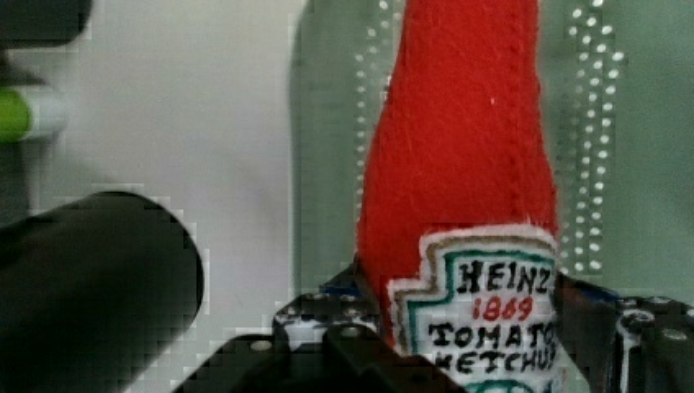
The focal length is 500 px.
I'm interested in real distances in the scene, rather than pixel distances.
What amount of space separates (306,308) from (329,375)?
22 millimetres

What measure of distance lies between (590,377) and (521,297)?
28mm

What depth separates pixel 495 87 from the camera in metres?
0.137

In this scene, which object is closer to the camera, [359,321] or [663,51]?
[359,321]

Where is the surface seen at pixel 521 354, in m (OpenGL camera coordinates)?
(0.044, -0.043, -0.135)

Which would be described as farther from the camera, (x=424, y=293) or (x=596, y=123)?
(x=596, y=123)

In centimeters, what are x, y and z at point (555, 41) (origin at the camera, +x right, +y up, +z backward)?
(9.2, 6.8, -23.2)

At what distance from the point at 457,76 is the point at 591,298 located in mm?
69

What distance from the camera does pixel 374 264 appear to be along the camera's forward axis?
0.456 ft

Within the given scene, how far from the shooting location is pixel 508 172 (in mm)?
135

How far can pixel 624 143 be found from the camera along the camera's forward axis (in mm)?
235

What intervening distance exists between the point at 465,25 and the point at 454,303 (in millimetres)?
75

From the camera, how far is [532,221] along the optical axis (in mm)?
134

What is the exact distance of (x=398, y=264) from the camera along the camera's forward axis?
13.5 cm

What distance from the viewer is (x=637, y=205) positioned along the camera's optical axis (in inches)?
9.38

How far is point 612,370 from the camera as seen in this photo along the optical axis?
0.122 m

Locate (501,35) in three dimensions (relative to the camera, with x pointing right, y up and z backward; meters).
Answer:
(0.040, 0.043, -0.139)

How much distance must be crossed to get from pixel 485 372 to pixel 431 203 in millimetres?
47

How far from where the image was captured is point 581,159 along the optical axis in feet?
0.785

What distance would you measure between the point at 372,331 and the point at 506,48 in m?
0.084

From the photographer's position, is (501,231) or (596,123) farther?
(596,123)
